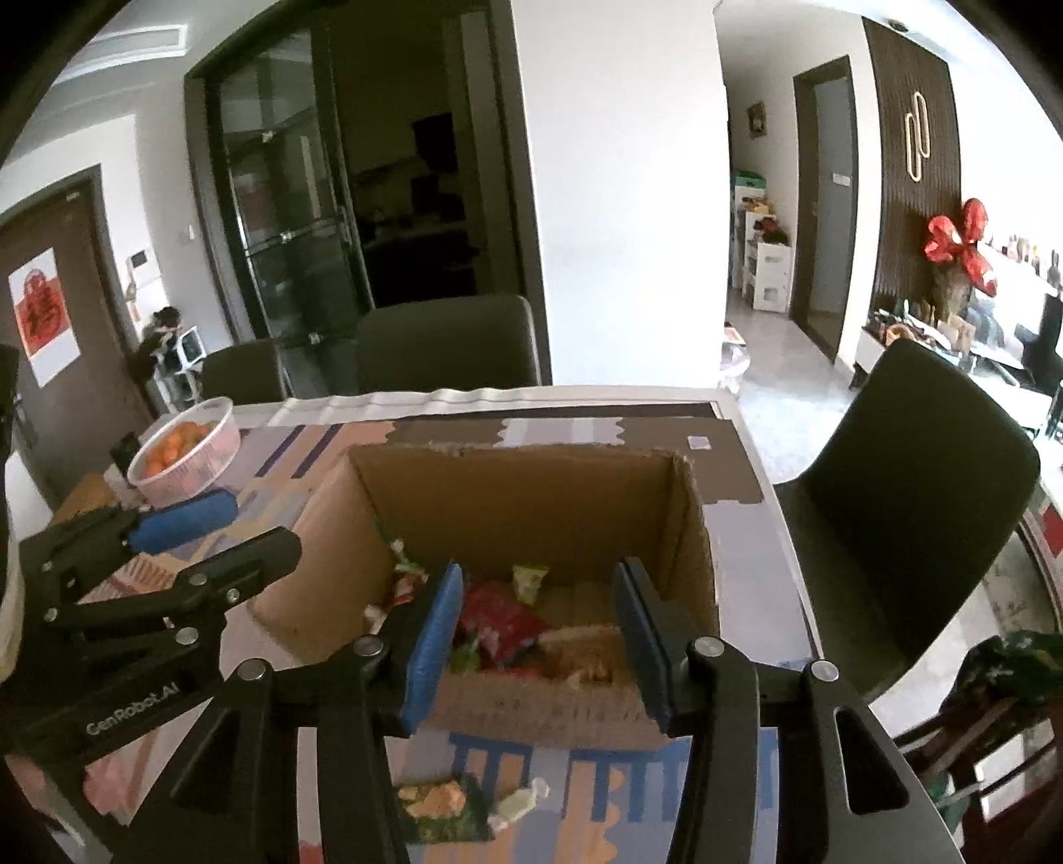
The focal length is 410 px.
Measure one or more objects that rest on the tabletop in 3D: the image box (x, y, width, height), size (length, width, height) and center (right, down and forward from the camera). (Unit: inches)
1. green snack packet: [512, 565, 37, 41]; [1.0, 0.9, 1.3]; [0.0, 5.1, 12.4] in

